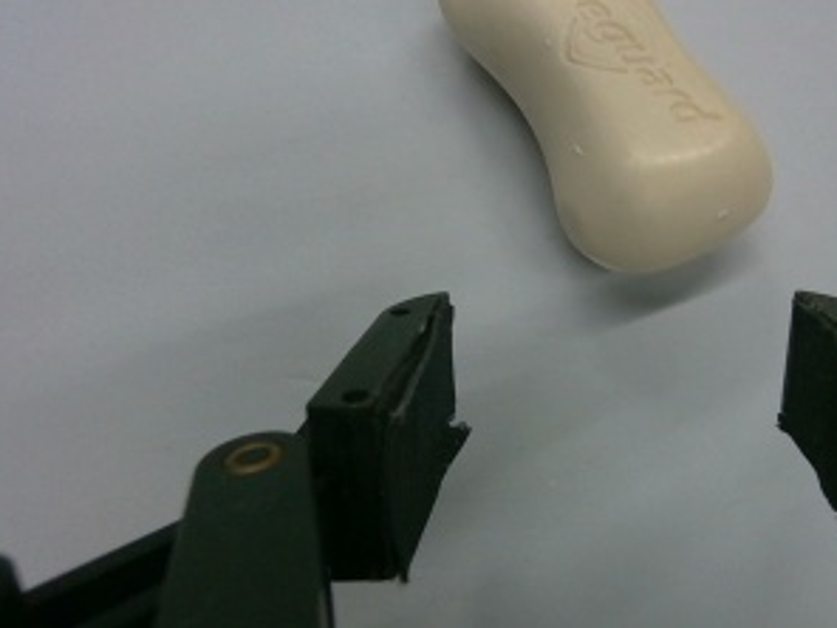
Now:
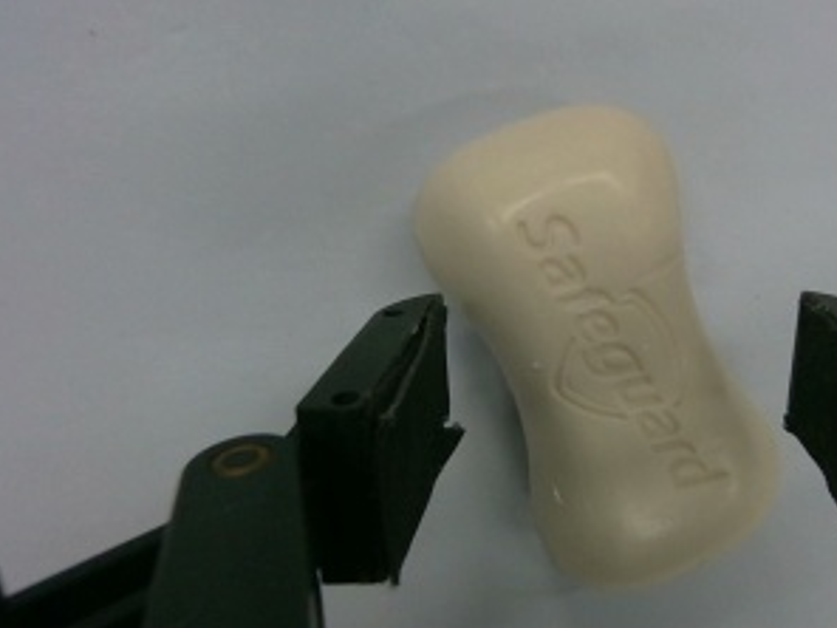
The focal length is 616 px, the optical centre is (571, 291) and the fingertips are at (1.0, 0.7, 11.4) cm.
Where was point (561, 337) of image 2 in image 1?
[565, 17]
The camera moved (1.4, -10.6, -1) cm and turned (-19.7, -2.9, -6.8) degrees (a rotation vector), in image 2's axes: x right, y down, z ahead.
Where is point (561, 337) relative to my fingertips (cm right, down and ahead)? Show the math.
Match in image 1: (565, 17)
Lens distortion: small
Corrected for the turn = (565, 17) rotated by (19.7, 2.9, 6.8) degrees = (655, -294)
Disparity in y = -294 - 337 = -631 px
Pixels from centre = -294 - 291 = -585 px
Depth = (focal length * move down - pixels from centre * move ahead) / disparity = (616 * (-10.6) - (-585) * (-1)) / (-631) = (-6529.6 - 585) / (-631) = -7114.6 / (-631) = 11.3 cm
Right of the camera = (x - centre x) * depth / focal length = (561 - 571) * 11.3 / 616 = -0.2 cm
Down from the camera = (y - centre y) * depth / focal length = (337 - 291) * 11.3 / 616 = 0.8 cm
From the fingertips = (right, down, depth) - fingertips = (-0.2, 0.8, 11.3) - (1.0, 0.7, 11.4) = (-1.2, 0.1, -0.1) cm
Between the fingers? yes
